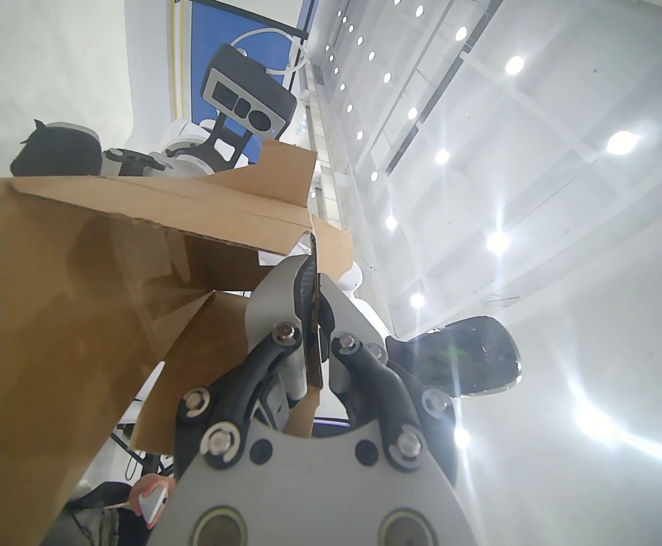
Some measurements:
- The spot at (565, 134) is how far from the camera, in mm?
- 3261 millimeters
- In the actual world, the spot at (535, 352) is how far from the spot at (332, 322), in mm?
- 4905 millimeters
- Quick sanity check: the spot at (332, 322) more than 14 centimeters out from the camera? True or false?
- false
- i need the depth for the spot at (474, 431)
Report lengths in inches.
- 149.7 inches
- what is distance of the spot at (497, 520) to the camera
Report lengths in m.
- 3.344 meters
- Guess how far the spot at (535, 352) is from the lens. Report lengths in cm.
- 355.4 centimeters
